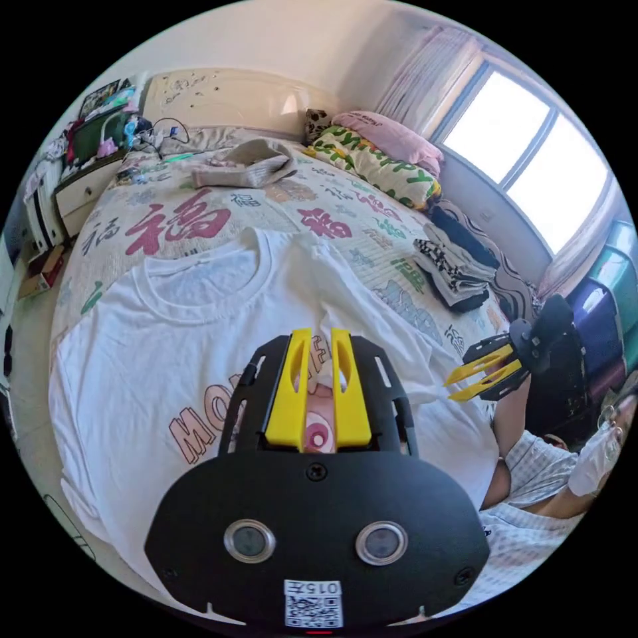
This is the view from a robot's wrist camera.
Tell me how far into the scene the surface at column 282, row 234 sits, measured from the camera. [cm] Looks like 31.9cm.
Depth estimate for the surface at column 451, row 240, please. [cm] The surface at column 451, row 240 sits about 37.6cm away.
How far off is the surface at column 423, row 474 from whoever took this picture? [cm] The surface at column 423, row 474 sits about 4.2cm away.
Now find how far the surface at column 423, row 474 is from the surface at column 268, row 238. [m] About 0.346m apart.
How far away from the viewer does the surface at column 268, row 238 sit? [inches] Maybe 11.7in.
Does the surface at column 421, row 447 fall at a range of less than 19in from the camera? yes
